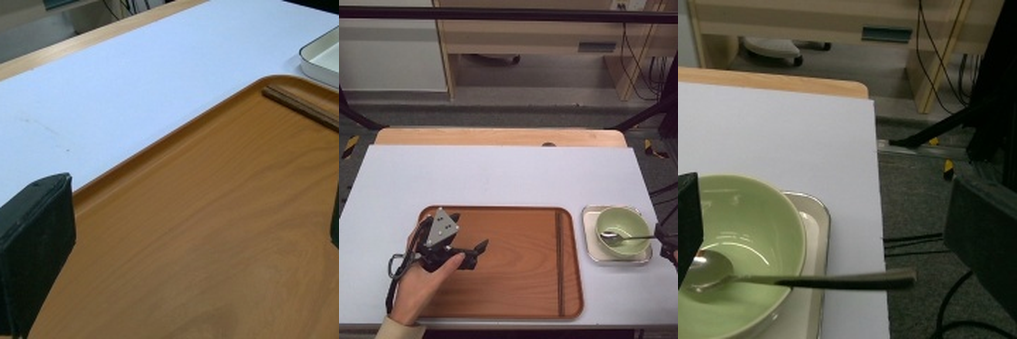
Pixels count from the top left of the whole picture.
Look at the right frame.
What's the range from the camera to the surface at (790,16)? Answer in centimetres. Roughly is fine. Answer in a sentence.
It's 134 cm away.
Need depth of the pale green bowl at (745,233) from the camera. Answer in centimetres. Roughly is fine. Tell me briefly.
Depth: 24 cm.
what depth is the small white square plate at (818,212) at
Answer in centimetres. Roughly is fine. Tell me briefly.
Somewhere near 28 cm.
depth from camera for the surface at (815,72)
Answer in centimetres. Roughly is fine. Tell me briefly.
Maybe 187 cm.
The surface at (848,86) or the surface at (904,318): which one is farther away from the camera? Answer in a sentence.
I think the surface at (904,318).
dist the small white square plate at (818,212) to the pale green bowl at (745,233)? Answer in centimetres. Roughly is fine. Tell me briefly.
About 7 cm apart.
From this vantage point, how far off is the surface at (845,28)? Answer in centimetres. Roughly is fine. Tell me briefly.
Approximately 139 cm.
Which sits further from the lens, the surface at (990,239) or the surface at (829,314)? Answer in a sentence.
The surface at (829,314) sits farther back.
